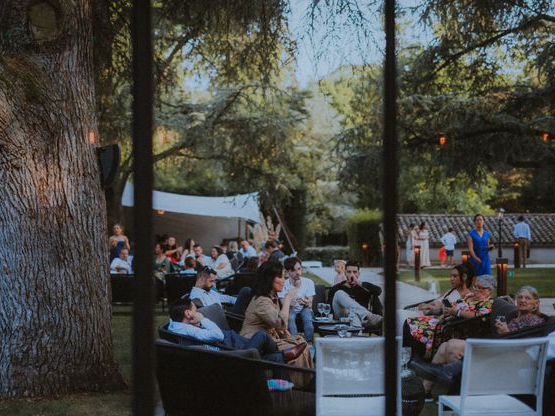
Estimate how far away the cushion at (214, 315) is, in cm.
771.1
